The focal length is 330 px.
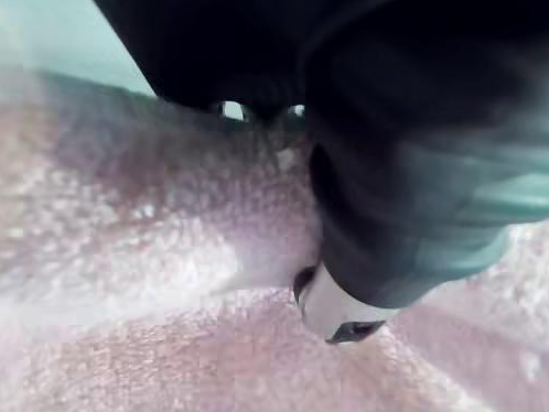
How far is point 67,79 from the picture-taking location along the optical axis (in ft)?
0.322

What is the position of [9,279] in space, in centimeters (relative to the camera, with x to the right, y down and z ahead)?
(-10.4, 3.0, 14.3)

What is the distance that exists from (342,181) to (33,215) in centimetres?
11.4

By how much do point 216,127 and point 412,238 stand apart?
0.221 feet

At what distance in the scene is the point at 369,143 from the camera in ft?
0.195

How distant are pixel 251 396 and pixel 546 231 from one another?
4.56 inches

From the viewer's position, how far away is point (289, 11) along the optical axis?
0.230ft

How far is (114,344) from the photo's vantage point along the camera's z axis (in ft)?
0.440

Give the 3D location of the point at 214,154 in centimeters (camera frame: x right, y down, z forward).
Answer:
(-1.8, -1.6, 10.7)

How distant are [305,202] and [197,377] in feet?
0.259

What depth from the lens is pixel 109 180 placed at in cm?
11.0

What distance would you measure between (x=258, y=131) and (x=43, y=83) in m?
0.057

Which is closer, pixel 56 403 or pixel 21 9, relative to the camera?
pixel 56 403

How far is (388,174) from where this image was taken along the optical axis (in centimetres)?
5.9

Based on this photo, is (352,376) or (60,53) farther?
(60,53)

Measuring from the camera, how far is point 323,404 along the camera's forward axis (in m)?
0.115

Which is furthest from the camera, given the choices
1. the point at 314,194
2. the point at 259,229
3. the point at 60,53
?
the point at 60,53

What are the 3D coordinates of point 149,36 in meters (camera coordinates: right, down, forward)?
(-0.027, -0.037, 0.080)

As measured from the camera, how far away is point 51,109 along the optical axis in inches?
3.94

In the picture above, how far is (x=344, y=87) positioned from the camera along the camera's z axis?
0.062m

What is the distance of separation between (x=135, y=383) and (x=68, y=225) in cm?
6.2

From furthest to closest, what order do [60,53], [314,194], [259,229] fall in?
[60,53] > [259,229] > [314,194]

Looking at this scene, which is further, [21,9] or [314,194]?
[21,9]
